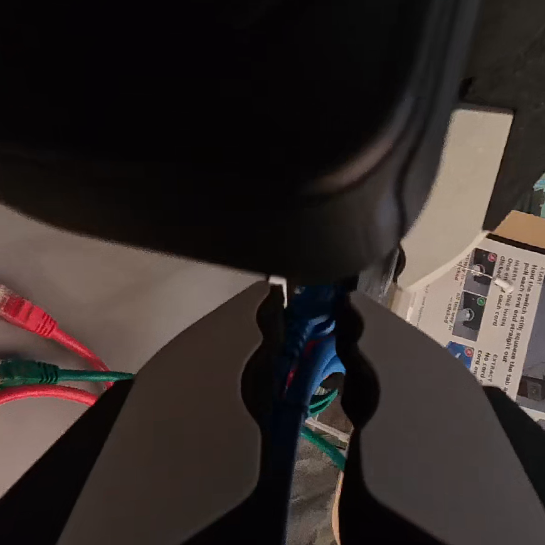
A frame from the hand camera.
(1) What's the camera depth reading for the green plug at x=3, y=370?
1) 13.1 centimeters
2) 25.3 centimeters
Solution: 2
(2) Assess if the surface at x=465, y=166 is at a larger distance from the camera than the surface at x=416, y=453.
1) Yes
2) No
Solution: 1
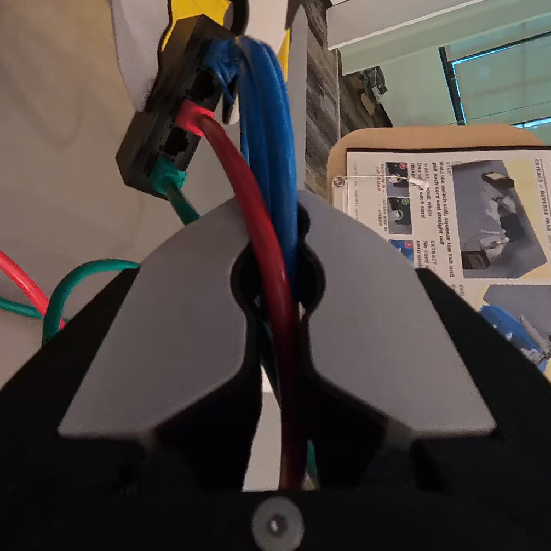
(3) What's the camera depth reading for the surface at x=530, y=92?
1) 445.6 centimeters
2) 121.9 centimeters
3) 233.1 centimeters
Solution: 1
(4) Assess if the surface at x=227, y=396 is at a larger distance from the camera than the surface at x=270, y=419.
1) No
2) Yes
Solution: 1
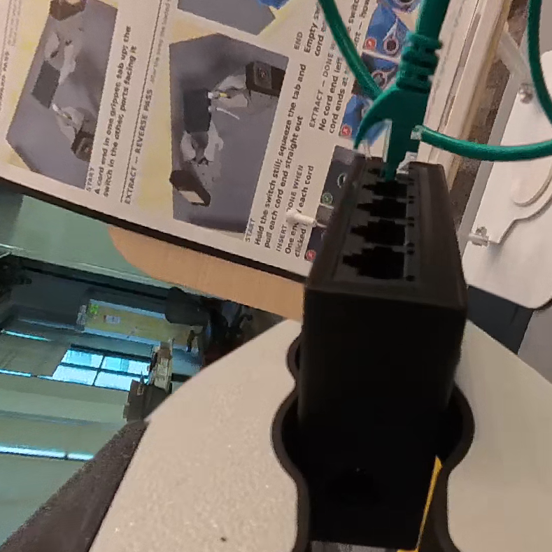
(5) What's the camera depth reading for the black ethernet switch at x=382, y=316?
1) 14.0 centimeters
2) 8.1 centimeters
Solution: 2
(6) Assess if the surface at x=469, y=254 is at a larger distance from the camera than the surface at x=546, y=187.
1) No
2) Yes
Solution: 2
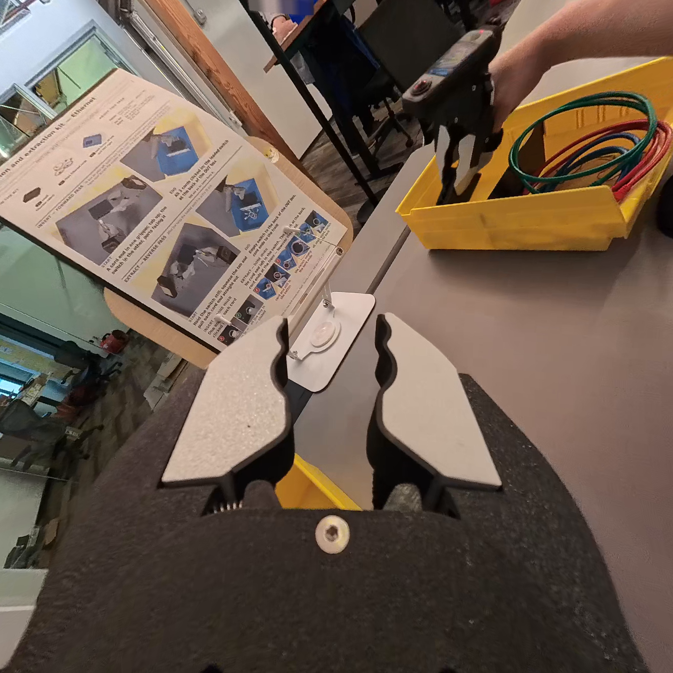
(7) What's the camera depth reading for the grey table at x=510, y=346?
1) 23.1 centimeters
2) 35.5 centimeters
Solution: 2
(8) Assess if the surface at x=339, y=536 is at a larger distance from the camera than the instruction board at x=175, y=204.
1) Yes
2) No
Solution: 2
